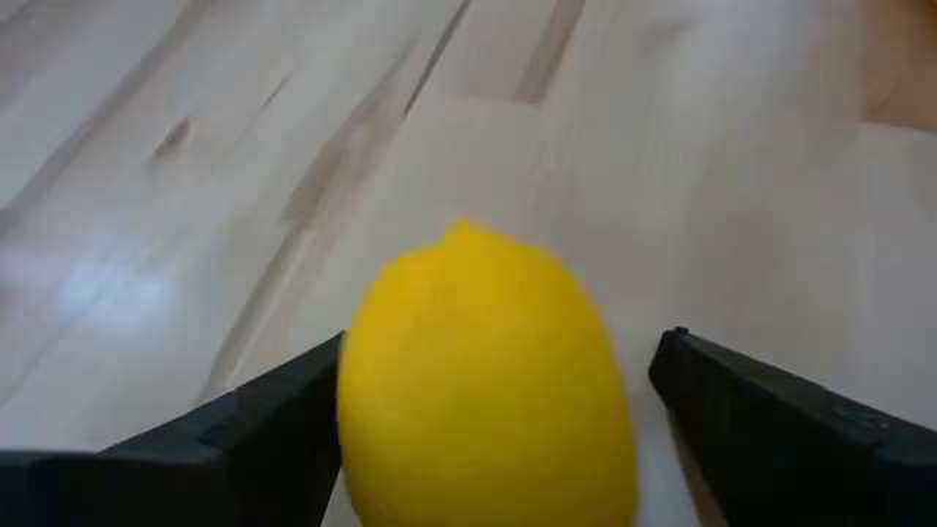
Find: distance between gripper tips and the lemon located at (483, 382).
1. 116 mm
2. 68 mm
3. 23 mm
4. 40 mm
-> 4.
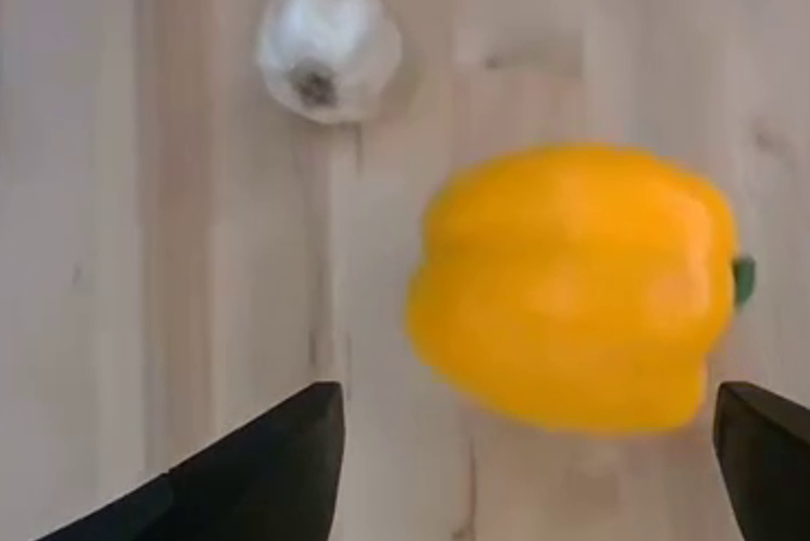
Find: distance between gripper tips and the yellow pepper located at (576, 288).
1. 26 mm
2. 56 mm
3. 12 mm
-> 2.
